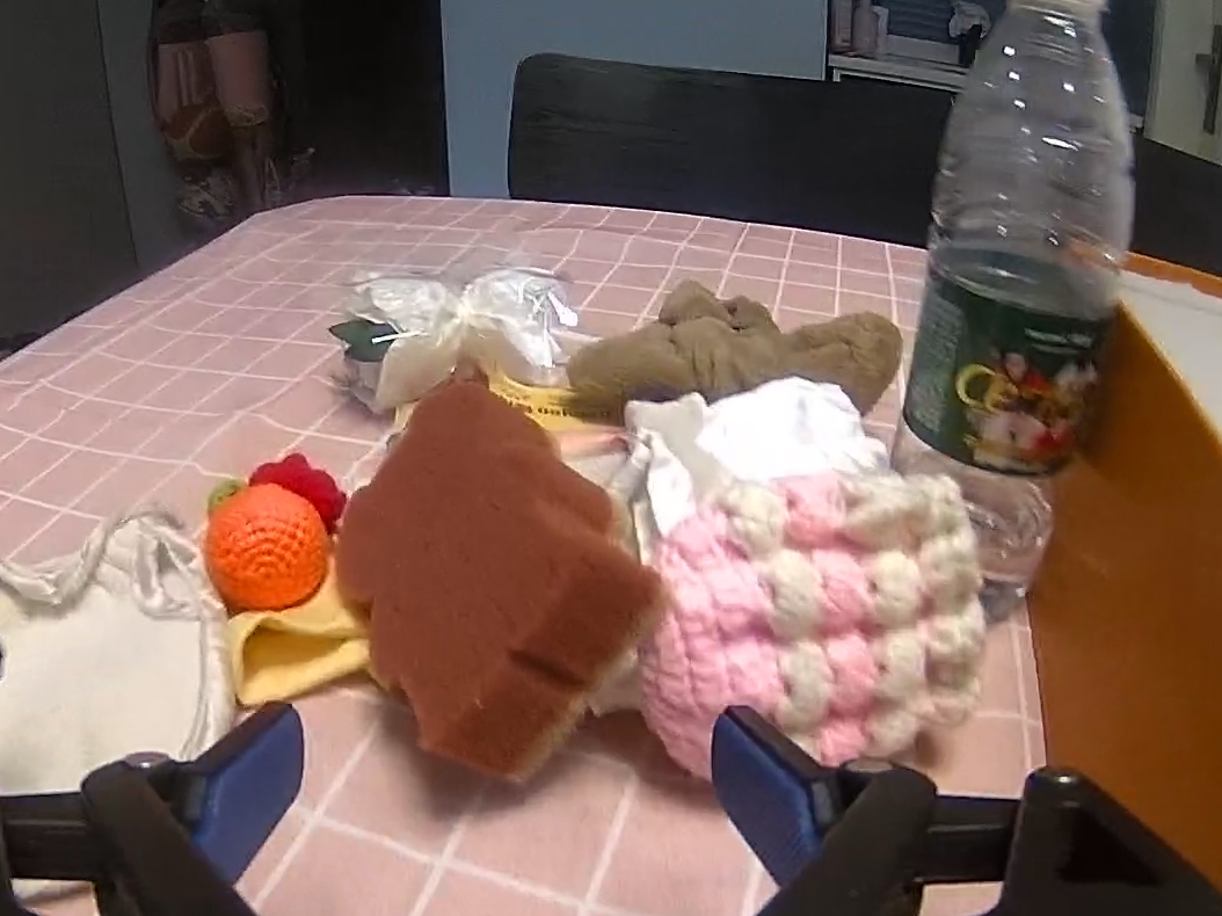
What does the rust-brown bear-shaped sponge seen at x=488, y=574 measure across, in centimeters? About 6.8cm across.
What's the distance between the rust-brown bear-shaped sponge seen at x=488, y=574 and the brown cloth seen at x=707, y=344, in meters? About 0.145m apart.
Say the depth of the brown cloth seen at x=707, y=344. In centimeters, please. 30.1cm from the camera.
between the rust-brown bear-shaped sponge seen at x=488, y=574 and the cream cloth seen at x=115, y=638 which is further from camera The cream cloth, I'd say.
